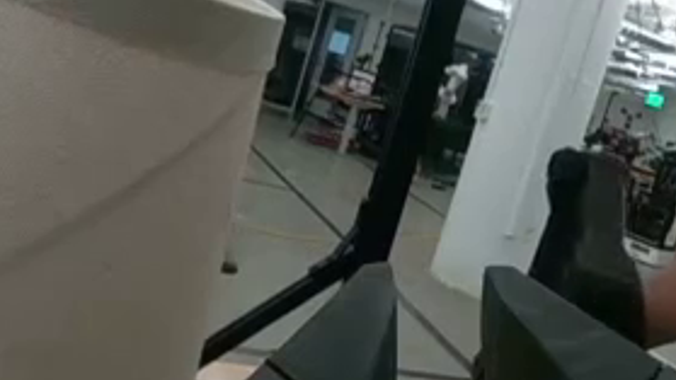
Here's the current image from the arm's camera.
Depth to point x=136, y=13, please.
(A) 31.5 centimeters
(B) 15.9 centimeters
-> B
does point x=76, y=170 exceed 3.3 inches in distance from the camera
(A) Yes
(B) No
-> A
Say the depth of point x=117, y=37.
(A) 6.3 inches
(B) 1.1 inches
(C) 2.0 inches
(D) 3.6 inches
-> A
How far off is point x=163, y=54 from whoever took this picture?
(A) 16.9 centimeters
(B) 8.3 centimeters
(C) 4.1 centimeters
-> A
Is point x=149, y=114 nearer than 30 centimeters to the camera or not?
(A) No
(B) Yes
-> B
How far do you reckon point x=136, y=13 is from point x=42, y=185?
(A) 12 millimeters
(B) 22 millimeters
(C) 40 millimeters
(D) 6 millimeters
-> C
